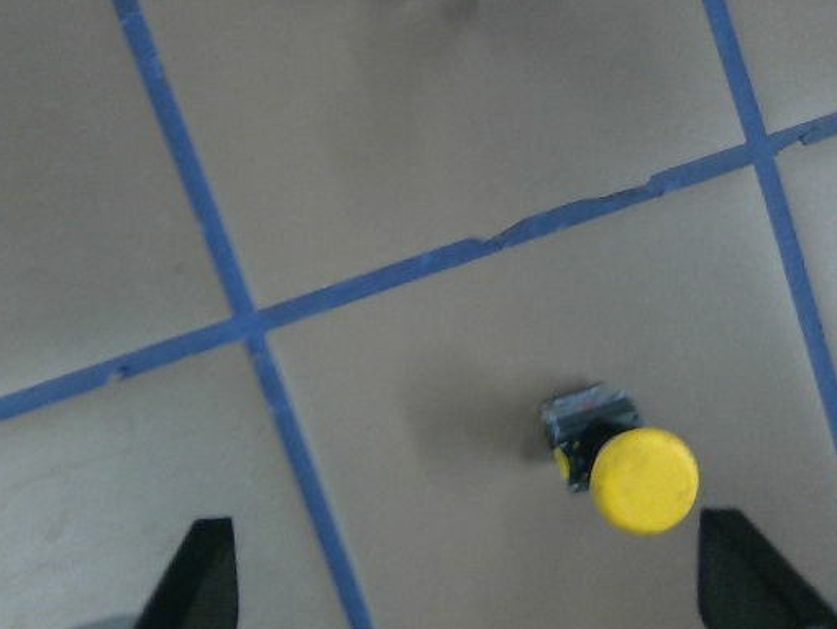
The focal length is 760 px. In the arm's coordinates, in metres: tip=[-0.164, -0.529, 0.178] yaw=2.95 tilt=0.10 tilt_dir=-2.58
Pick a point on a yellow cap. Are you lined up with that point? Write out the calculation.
Yellow cap: pixel (644, 470)
Where the gripper would land: (407, 382)
Gap right in the picture ≈ 0.077 m
Gap up in the picture ≈ -0.020 m
Picture right, in the arm's axes = (cos(yaw), sin(yaw)) = (cos(2.95), sin(2.95)) = (-0.982, 0.190)
Picture up, in the arm's axes = (-sin(yaw), cos(yaw)) = (-0.190, -0.982)
Move = gap right × picture right + gap up × picture up = 0.077 × (-0.982, 0.190) + (-0.020) × (-0.190, -0.982) = (-0.072, 0.034) m
New position = tip + move = (-0.164, -0.529) + (-0.072, 0.034) = (-0.236, -0.495) m
Distance to move = √((-0.072)² + 0.034²) = 0.080 m
Lined up (within 0.02 m)? 0.080 ≥ 0.02, so no
